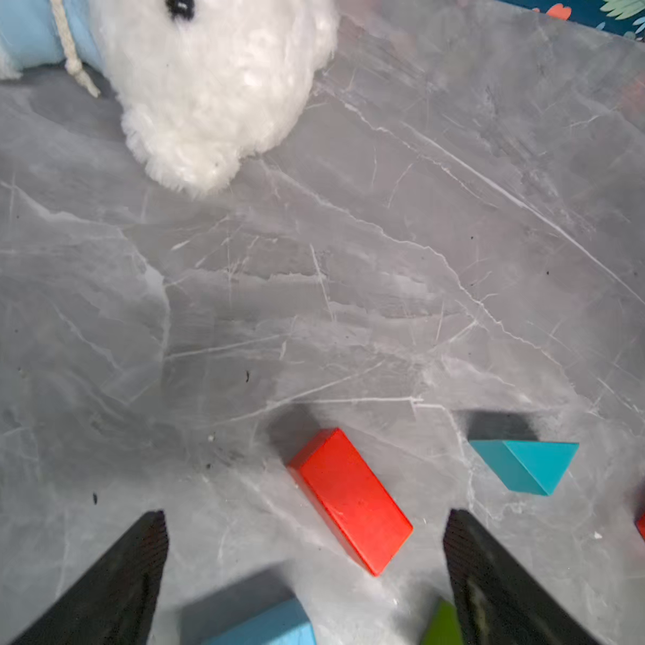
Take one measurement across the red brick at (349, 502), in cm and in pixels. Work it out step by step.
Physical size ≈ 3.2 cm
Edge pixels: (324, 521), (380, 481)
Size in the image = √((380 - 324)² + (521 - 481)²) = 69 px
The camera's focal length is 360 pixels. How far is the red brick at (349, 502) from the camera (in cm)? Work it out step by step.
Distance = focal length · physical size / size in the image = 360 · 3.2 / 69 = 16.7 cm
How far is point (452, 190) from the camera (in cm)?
28.7
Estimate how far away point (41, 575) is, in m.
0.159
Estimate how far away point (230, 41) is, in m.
0.168
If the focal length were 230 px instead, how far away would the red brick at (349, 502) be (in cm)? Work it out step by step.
Distance = focal length · physical size / size in the image = 230 · 3.2 / 69 = 10.7 cm
